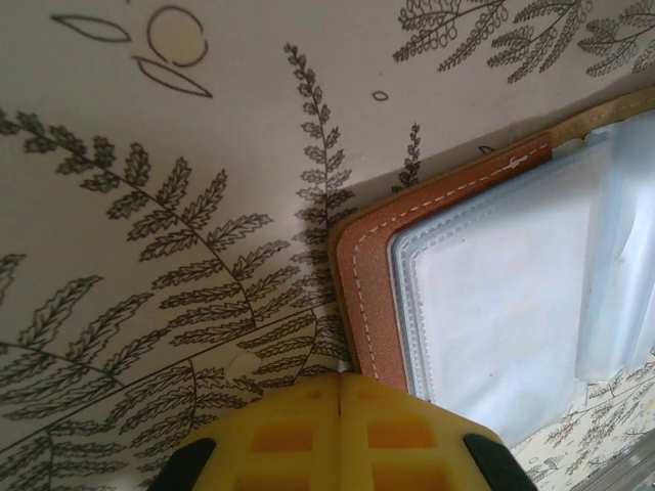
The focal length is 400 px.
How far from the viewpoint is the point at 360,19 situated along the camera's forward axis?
0.063 m

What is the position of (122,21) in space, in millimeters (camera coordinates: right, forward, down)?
(-26, 49, -28)

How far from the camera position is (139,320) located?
66 millimetres

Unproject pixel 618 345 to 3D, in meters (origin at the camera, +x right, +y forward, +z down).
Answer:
(0.099, 0.136, 0.034)

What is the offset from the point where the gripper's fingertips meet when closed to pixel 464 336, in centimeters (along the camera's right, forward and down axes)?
(3.1, 0.5, -1.2)

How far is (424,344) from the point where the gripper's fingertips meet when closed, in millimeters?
23

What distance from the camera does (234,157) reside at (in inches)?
2.45

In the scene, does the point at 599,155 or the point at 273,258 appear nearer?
the point at 273,258

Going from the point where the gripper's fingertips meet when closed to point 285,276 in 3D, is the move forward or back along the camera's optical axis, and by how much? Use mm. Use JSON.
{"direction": "back", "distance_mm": 18}

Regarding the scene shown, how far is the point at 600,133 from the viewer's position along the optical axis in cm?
9.8

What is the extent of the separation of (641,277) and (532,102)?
74 mm

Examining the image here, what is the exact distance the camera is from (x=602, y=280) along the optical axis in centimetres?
12.0

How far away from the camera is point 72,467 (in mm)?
71

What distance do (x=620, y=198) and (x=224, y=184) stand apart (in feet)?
0.342

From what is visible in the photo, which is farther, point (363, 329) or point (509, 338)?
point (509, 338)

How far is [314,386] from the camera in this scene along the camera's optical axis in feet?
0.274

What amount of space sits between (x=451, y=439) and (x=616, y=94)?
9.5 cm

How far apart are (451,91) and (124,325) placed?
0.237ft

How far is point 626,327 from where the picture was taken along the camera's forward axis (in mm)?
133

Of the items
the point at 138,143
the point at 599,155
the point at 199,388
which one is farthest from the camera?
the point at 599,155

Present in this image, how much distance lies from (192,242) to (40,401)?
0.115 feet

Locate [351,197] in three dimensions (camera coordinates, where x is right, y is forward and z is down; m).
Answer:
(0.004, 0.075, -0.009)

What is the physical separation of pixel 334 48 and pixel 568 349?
0.401 feet

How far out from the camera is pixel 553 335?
0.121 metres

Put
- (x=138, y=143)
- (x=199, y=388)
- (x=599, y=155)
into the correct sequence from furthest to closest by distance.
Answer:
(x=599, y=155) → (x=199, y=388) → (x=138, y=143)

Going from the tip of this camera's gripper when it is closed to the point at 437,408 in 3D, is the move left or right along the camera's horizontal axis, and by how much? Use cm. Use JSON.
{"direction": "right", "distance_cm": 1.8}
